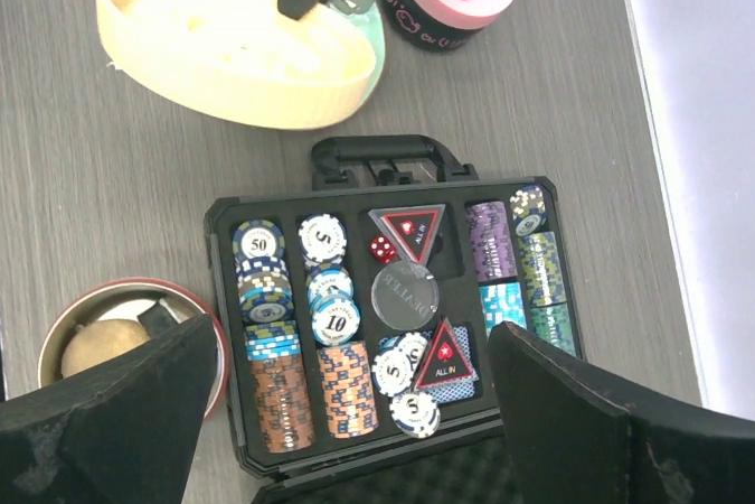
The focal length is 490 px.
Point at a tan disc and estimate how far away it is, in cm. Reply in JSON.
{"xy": [106, 338], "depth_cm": 32.9}
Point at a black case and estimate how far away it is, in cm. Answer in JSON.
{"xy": [308, 470], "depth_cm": 36.7}
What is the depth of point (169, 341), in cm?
11.9
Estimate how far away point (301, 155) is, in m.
0.445
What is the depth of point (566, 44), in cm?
57.5
